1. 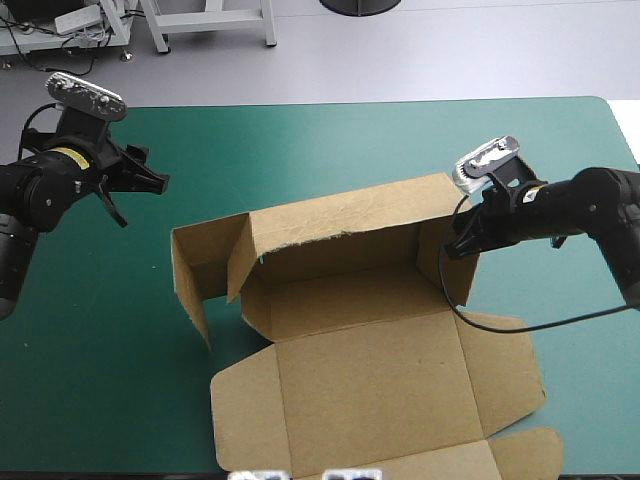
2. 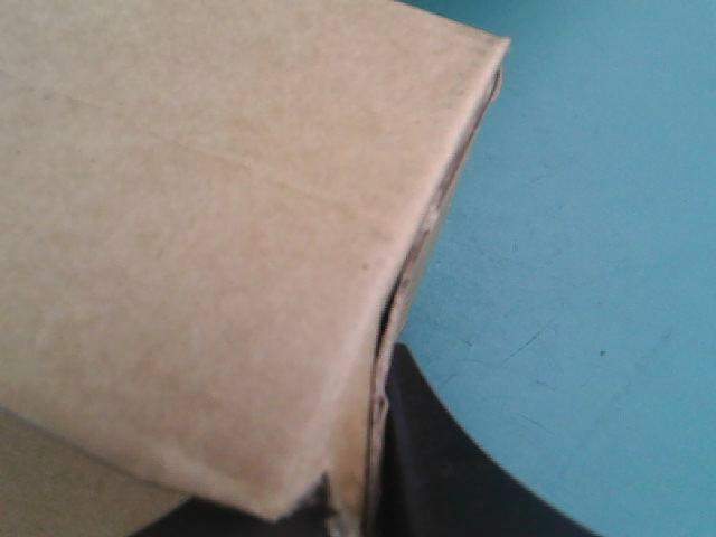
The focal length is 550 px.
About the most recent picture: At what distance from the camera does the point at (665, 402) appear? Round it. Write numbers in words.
Thirty centimetres.
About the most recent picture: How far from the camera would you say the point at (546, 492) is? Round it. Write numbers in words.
Twenty-nine centimetres.
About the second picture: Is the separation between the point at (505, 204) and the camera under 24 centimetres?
No.
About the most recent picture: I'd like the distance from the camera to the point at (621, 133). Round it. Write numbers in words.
Thirty-four centimetres.
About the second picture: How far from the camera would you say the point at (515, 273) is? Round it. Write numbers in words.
Thirty-two centimetres.
